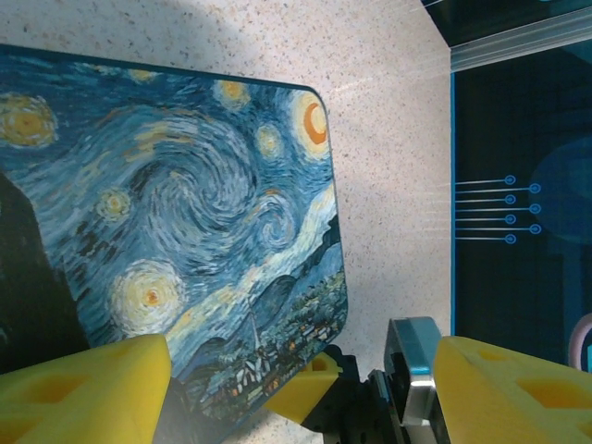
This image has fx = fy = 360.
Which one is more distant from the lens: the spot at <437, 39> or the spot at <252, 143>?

The spot at <437, 39> is farther.

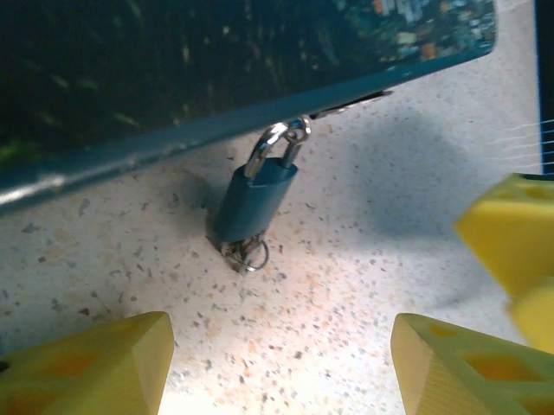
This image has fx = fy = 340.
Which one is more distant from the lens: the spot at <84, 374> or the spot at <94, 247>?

The spot at <94, 247> is farther.

